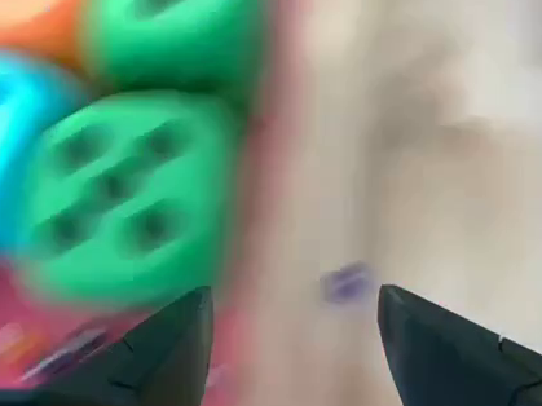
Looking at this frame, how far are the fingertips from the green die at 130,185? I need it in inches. 3.2 in
